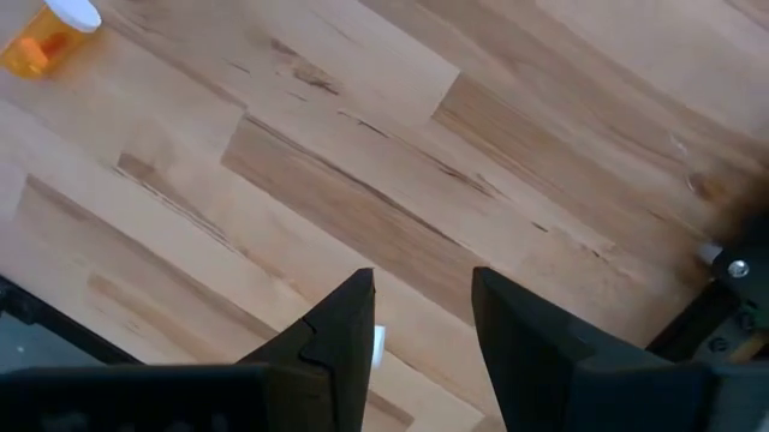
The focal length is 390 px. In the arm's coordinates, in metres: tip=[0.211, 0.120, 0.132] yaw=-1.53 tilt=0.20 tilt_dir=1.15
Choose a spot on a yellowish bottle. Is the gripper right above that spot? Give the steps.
Yellowish bottle: at (67, 19)
Going straight down, the gripper lands at: (449, 187)
Error right in the image ≈ -0.227 m
Error up in the image ≈ 0.097 m
Image right, in the arm's axes = (cos(yaw), sin(yaw)) = (cos(-1.53), sin(-1.53)) = (0.041, -0.999)
Image up, in the arm's axes = (-sin(yaw), cos(yaw)) = (0.999, 0.041)
Move = error right * image right + error up * image up = -0.227 * (0.041, -0.999) + 0.097 * (0.999, 0.041) = (0.088, 0.231) m
Target = tip + move = (0.211, 0.120) + (0.088, 0.231) = (0.299, 0.351) m
Length of the move = sqrt(0.088^2 + 0.231^2) = 0.247 m
Lined up (within 0.02 m)? 0.247 >= 0.02, so no
